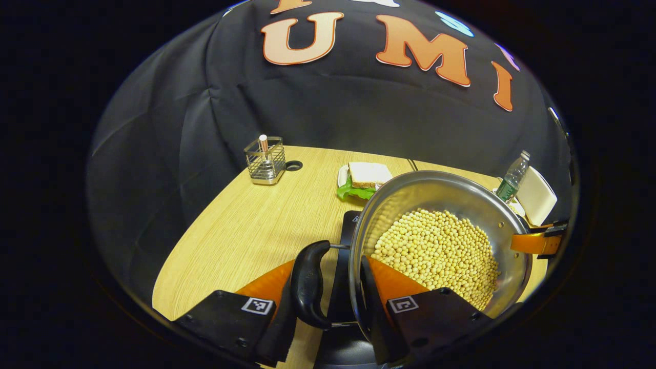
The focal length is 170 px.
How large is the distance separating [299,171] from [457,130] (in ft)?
1.94

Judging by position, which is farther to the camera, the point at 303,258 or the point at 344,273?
the point at 344,273

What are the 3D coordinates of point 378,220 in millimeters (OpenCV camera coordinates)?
(59, 45, 179)

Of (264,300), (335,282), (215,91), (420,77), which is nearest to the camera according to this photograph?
(264,300)

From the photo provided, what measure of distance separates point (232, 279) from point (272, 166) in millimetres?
286

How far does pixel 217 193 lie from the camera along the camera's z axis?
60.1 centimetres

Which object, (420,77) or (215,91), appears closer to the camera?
(420,77)

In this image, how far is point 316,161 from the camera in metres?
0.50

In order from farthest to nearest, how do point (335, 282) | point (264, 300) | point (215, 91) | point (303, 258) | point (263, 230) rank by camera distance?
point (215, 91), point (263, 230), point (335, 282), point (303, 258), point (264, 300)

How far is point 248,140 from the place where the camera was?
2.134ft

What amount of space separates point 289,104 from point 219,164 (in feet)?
1.33

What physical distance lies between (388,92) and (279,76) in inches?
15.27

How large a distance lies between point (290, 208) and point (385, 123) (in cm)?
44.8

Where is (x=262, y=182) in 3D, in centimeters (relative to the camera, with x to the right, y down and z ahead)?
(-16.0, -0.9, 38.4)

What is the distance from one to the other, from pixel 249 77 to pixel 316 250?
70.0 cm

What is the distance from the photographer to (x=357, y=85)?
444 millimetres

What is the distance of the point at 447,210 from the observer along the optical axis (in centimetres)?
20.7

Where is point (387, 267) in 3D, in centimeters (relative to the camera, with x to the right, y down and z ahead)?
(4.9, 7.5, 11.0)

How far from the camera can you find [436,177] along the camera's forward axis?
18.6cm

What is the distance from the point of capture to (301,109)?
0.55 meters

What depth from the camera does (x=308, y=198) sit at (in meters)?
0.36

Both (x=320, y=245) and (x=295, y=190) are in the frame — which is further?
(x=295, y=190)

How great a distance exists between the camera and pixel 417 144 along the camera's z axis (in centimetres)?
51.9
